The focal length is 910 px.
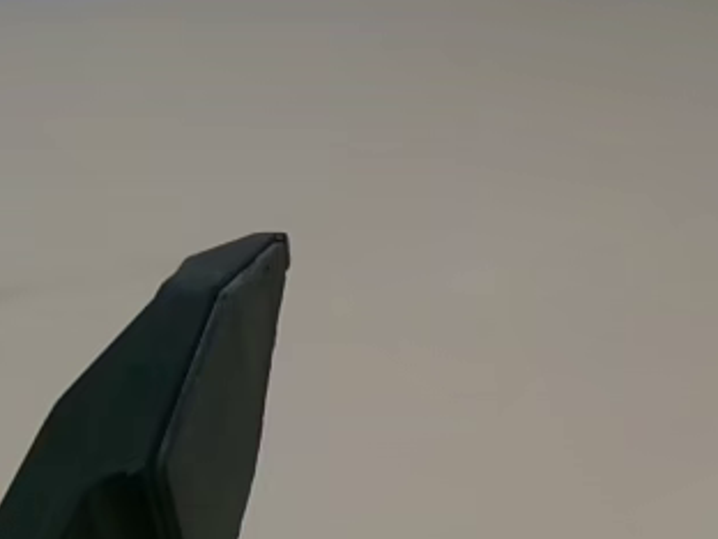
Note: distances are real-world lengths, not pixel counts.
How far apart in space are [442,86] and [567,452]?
0.416m

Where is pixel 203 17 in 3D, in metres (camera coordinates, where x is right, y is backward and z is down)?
(-0.146, -0.884, -0.240)

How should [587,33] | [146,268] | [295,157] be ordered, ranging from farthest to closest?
[587,33]
[295,157]
[146,268]

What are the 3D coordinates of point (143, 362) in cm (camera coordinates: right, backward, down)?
(-2.0, -9.2, 0.9)

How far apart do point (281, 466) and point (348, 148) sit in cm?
29.8

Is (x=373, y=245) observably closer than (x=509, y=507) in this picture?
No

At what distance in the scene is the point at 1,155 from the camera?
0.619 meters

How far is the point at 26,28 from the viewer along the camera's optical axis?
2.831 ft

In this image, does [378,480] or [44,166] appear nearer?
[378,480]

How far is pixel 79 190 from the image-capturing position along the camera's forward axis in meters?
0.568

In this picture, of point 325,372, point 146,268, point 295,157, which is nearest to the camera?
point 325,372

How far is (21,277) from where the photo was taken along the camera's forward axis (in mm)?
479

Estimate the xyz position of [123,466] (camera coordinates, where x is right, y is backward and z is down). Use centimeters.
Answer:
(-2.0, -8.0, 1.7)

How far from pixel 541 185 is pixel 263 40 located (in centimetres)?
36.9

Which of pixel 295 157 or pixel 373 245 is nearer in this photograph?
pixel 373 245

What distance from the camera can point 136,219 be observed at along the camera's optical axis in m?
0.527

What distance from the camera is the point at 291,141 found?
61.6 centimetres

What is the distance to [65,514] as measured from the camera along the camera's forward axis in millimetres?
76

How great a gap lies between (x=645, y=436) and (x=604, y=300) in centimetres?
9.8

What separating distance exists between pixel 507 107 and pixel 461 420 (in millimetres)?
348

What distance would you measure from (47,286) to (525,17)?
546mm

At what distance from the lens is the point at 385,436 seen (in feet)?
1.166

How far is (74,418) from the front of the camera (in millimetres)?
86
